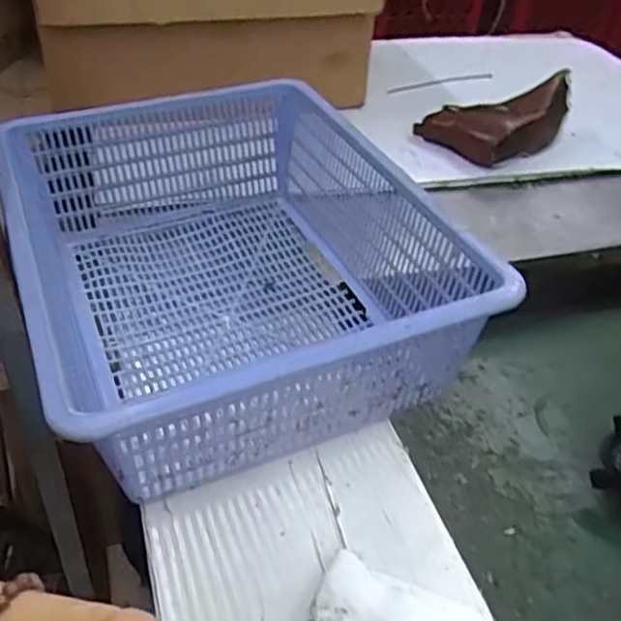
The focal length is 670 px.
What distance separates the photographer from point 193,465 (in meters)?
0.529

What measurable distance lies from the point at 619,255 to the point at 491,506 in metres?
0.864

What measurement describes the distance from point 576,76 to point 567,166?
249 mm

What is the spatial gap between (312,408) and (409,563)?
0.140 m

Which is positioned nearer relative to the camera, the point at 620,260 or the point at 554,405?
the point at 554,405

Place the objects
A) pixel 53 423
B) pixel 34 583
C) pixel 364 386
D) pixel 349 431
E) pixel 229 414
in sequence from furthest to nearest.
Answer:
pixel 349 431
pixel 364 386
pixel 229 414
pixel 53 423
pixel 34 583

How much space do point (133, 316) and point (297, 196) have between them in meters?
0.291

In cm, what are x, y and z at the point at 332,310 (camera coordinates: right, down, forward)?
(2.4, -0.1, 73.5)

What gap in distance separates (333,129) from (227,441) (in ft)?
1.436

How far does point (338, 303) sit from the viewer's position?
0.737 m

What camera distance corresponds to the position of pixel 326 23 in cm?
100.9

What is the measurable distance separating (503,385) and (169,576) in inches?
15.80

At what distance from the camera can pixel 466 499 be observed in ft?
2.007

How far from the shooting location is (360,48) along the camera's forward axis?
41.15 inches

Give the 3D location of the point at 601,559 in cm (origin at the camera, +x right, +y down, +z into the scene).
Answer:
(25.2, 21.6, 57.5)

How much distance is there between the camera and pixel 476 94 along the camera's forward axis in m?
1.259

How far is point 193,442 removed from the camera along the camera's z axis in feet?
1.663

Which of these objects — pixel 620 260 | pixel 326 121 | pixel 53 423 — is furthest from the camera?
pixel 620 260

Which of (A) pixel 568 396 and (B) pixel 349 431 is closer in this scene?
(B) pixel 349 431

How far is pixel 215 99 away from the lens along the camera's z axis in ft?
2.612

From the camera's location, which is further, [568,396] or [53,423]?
[568,396]

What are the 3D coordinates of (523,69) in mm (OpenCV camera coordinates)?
(414, -469, 1292)

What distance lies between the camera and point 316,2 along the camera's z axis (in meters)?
1.172
